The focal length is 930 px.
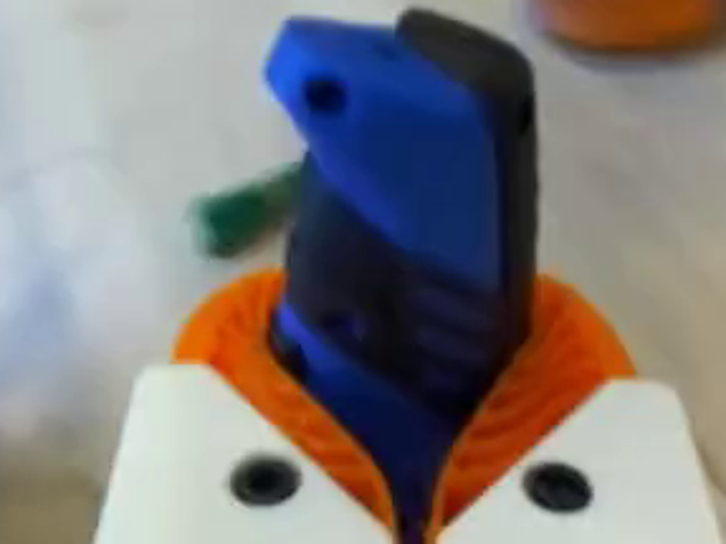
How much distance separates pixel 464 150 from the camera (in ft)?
0.47

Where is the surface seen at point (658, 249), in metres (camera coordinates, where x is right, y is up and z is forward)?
(0.139, 0.011, 0.430)

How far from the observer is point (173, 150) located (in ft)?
1.75

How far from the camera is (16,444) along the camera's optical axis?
19.26 inches

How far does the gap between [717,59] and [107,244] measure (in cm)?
34.0

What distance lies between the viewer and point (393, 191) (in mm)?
149

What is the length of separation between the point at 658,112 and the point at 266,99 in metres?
0.22

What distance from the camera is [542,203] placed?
455mm

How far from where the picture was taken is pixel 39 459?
0.48 metres

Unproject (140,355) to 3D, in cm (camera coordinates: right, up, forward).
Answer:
(-11.5, -4.3, 48.7)

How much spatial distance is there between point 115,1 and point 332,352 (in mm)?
495

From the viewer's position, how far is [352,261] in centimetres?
15.7

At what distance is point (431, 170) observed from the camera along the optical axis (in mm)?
146

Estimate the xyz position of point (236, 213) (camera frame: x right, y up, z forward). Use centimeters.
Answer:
(-6.5, 3.0, 48.0)

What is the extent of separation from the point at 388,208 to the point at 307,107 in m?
0.02

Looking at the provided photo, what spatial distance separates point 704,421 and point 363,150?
30.3cm

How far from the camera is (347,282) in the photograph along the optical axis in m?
0.16
